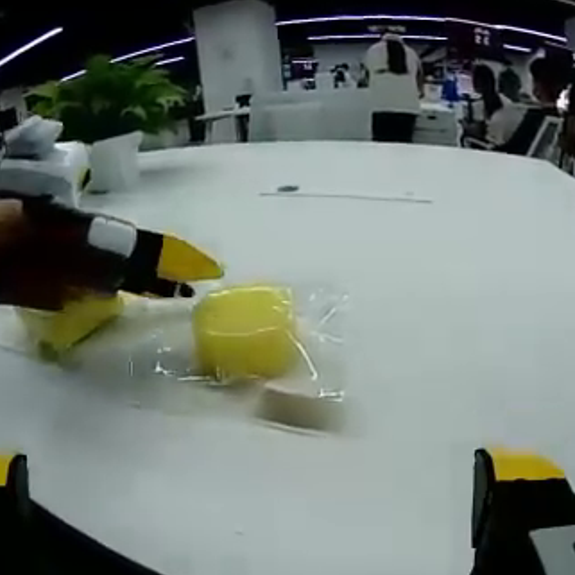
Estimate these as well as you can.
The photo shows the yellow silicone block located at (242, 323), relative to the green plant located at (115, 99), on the right.
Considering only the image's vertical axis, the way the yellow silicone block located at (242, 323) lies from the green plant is down.
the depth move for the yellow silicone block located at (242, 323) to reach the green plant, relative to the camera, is farther
